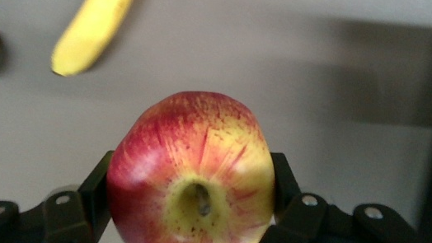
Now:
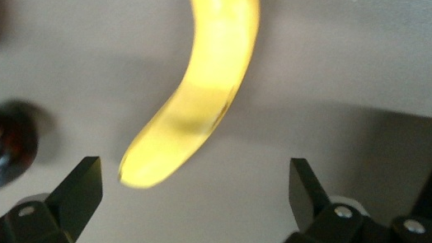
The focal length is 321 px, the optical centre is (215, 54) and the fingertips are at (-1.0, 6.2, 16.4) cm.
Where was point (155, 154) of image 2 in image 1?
[75, 46]
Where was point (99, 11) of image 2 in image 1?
out of view
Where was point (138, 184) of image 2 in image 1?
[65, 71]
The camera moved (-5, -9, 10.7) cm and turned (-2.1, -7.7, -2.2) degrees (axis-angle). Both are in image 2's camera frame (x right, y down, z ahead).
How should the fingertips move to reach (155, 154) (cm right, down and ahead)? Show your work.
In image 1: (75, 46)
Lens distortion: small
Without the rotation = (75, 46) rotated by (2.1, 7.7, 2.2) degrees = (124, 31)
Parallax in y = 31 - 154 = -123 px
Pixels from centre = 31 - 54 = -23 px
Depth = (focal length * move down - pixels from centre * move ahead) / parallax = (321 * (-9) - (-23) * 10.7) / (-123) = (-2889 - (-246.1)) / (-123) = -2642.9 / (-123) = 21.5 cm
Right of the camera = (x - centre x) * depth / focal length = (155 - 215) * 21.5 / 321 = -4.0 cm
Down from the camera = (y - centre y) * depth / focal length = (154 - 54) * 21.5 / 321 = 6.7 cm
Offset = (right, down, depth) - fingertips = (-4.0, 6.7, 21.5) - (-1.0, 6.2, 16.4) = (-3.0, 0.5, 5.1) cm
Would closing now pinch that exact spot? no
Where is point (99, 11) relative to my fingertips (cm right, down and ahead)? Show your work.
In image 1: out of view, so can't triangulate
Estimated depth: about 22.2 cm
Right of the camera = (x - centre x) * depth / focal length = (99 - 215) * 22.2 / 321 = -8.0 cm
Down from the camera = (y - centre y) * depth / focal length = (11 - 54) * 22.2 / 321 = -3.0 cm
Offset = (right, down, depth) - fingertips = (-8.0, -3.0, 22.2) - (-1.0, 6.2, 16.4) = (-7.0, -9.2, 5.8) cm
Would closing now pinch that exact spot? no
